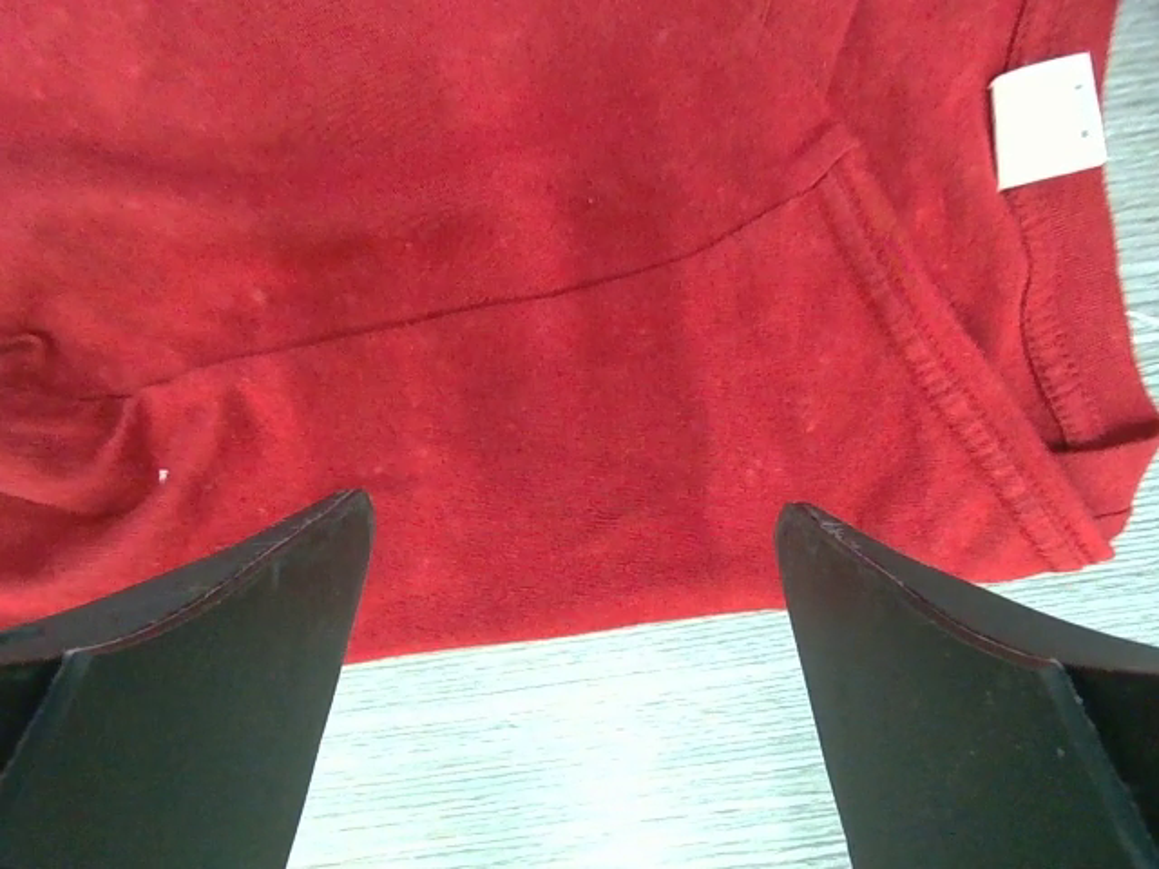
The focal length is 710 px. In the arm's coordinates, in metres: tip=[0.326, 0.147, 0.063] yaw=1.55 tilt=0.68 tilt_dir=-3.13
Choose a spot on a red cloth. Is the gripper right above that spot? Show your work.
Red cloth: at (598, 281)
Going straight down, the gripper lands at: (576, 466)
Error right in the image: about 0.006 m
Error up in the image: about 0.049 m
Image right, in the arm's axes = (cos(yaw), sin(yaw)) = (cos(1.55), sin(1.55)) = (0.021, 1.000)
Image up, in the arm's axes = (-sin(yaw), cos(yaw)) = (-1.000, 0.021)
Move = error right * image right + error up * image up = 0.006 * (0.021, 1.000) + 0.049 * (-1.000, 0.021) = (-0.049, 0.007) m
Goal = tip + move = (0.326, 0.147) + (-0.049, 0.007) = (0.277, 0.154) m
Distance to move = sqrt((-0.049)^2 + 0.007^2) = 0.049 m
Lined up (within 0.02 m)? 0.049 >= 0.02, so no
